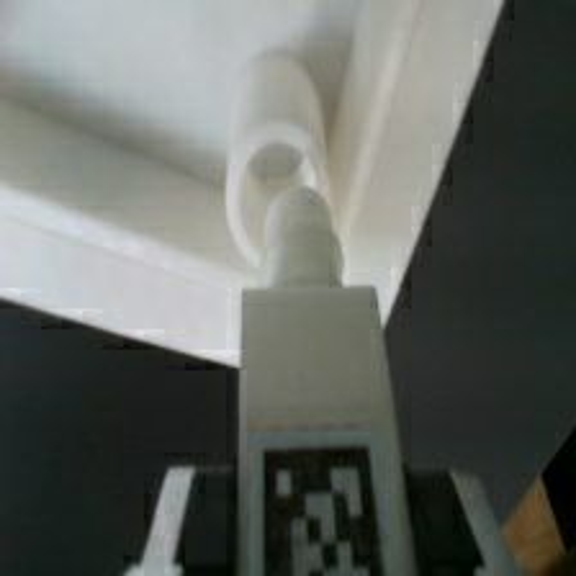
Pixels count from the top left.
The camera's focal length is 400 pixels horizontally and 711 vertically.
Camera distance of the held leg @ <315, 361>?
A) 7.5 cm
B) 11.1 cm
A)
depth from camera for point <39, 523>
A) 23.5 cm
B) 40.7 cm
A)
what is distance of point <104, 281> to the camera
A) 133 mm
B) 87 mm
A)
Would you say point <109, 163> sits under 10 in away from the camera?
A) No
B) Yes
B)
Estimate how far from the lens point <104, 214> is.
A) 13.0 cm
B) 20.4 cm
A)
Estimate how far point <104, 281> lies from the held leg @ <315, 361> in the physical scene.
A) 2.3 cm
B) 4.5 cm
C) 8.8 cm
C)
